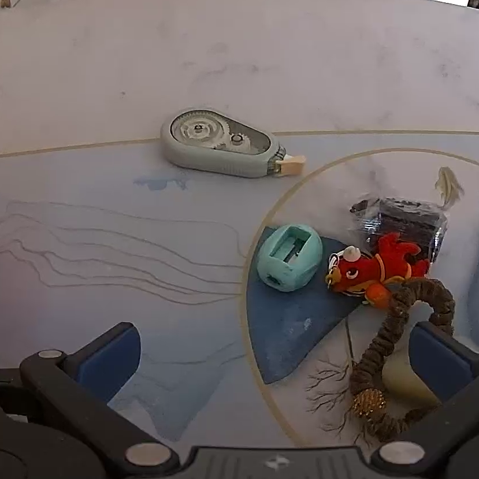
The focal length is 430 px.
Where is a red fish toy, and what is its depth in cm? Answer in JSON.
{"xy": [372, 269], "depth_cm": 21.0}
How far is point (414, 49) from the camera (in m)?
0.403
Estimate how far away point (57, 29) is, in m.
0.396
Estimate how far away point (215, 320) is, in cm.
21.0
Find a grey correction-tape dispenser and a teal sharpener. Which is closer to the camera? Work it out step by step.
Grey correction-tape dispenser: pixel (217, 142), depth ~ 27.0 cm
Teal sharpener: pixel (289, 256), depth ~ 22.2 cm
Comparison: 22.2 < 27.0
Answer: teal sharpener
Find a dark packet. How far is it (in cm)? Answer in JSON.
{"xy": [402, 222], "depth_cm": 22.3}
